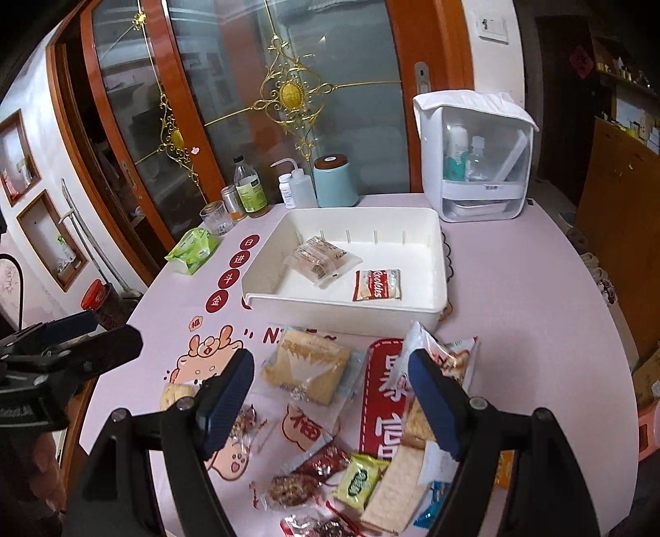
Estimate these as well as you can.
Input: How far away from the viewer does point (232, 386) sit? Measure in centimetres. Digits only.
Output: 8.7
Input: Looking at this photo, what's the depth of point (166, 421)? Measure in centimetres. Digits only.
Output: 6.0
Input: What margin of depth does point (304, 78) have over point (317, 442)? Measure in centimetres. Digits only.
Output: 23.2
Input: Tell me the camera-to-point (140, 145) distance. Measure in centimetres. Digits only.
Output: 68.3
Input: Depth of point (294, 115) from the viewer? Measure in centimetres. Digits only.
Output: 58.1
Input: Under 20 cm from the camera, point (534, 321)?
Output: No
